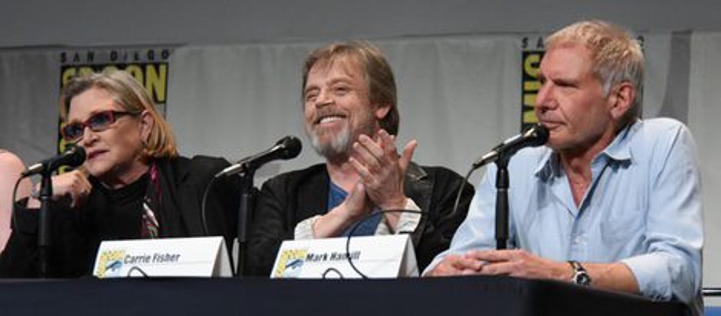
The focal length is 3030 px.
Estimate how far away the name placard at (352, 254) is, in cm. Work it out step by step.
Edges: (274, 262), (415, 255)
True size ≈ 29.8 cm
Size in pixels = √((415 − 274)² + (262 − 255)²) = 141 px
Distance from the camera = focal length × true size ÷ size in pixels = 3030 × 29.8 ÷ 141 = 640.4 cm
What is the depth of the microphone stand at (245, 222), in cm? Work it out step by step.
Edges: (248, 169), (239, 276)
True size ≈ 26.1 cm
Size in pixels = √((248 − 239)² + (276 − 169)²) = 107 px
Distance from the camera = focal length × true size ÷ size in pixels = 3030 × 26.1 ÷ 107 = 739.1 cm
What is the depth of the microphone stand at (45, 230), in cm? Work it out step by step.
Edges: (45, 170), (45, 277)
True size ≈ 27.2 cm
Size in pixels = 277 − 170 = 107 px
Distance from the camera = focal length × true size ÷ size in pixels = 3030 × 27.2 ÷ 107 = 770.2 cm
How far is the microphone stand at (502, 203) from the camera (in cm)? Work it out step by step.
Edges: (502, 157), (501, 249)
True size ≈ 20.0 cm
Size in pixels = √((502 − 501)² + (249 − 157)²) = 92 px
Distance from the camera = focal length × true size ÷ size in pixels = 3030 × 20.0 ÷ 92 = 658.7 cm
